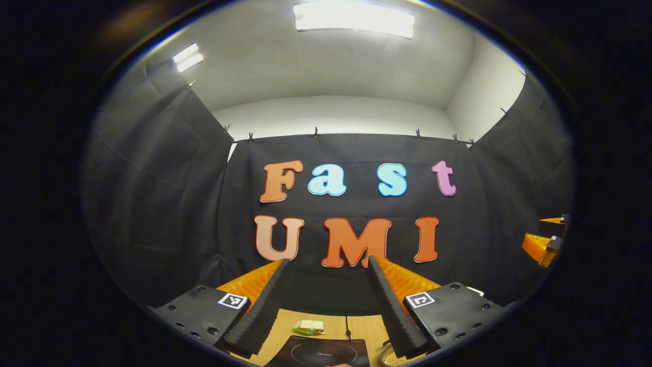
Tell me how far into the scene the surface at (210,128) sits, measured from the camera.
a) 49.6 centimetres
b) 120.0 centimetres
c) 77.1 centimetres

c

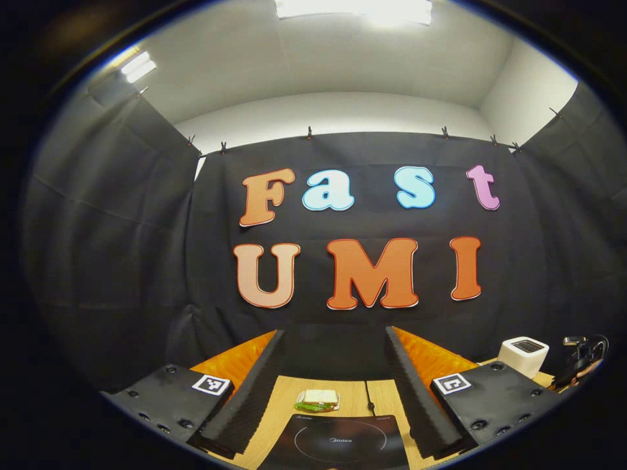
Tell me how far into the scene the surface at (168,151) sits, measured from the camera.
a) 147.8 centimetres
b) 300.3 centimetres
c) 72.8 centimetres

c

